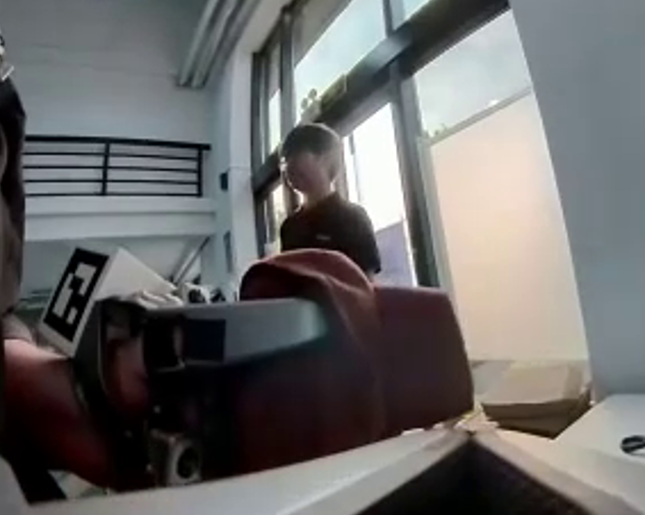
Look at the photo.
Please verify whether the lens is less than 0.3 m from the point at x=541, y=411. no
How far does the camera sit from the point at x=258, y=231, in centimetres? 408.7 cm
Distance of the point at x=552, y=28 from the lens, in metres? 0.843 m
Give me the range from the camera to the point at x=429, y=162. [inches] 71.0 in
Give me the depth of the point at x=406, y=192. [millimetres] 1879 mm
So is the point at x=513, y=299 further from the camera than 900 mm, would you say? yes
